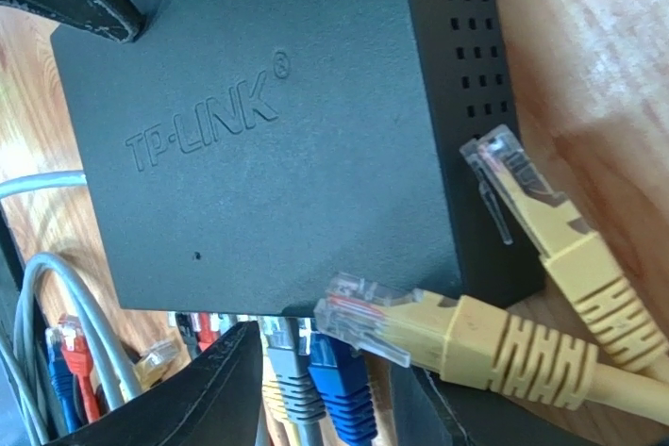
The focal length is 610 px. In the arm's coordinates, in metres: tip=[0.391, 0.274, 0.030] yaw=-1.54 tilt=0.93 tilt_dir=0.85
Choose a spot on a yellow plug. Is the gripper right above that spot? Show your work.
Yellow plug: pixel (580, 265)
Spot straight below the gripper: (329, 336)
Error right in the picture: about 0.063 m
Error up in the picture: about 0.033 m
Picture right, in the arm's axes = (cos(yaw), sin(yaw)) = (cos(-1.54), sin(-1.54)) = (0.031, -1.000)
Picture up, in the arm's axes = (-sin(yaw), cos(yaw)) = (1.000, 0.031)
Move = error right * picture right + error up * picture up = 0.063 * (0.031, -1.000) + 0.033 * (1.000, 0.031) = (0.035, -0.062) m
Target = tip + move = (0.391, 0.274) + (0.035, -0.062) = (0.426, 0.212) m
Length of the move = sqrt(0.035^2 + (-0.062)^2) = 0.071 m
Lined up (within 0.02 m)? 0.071 >= 0.02, so no
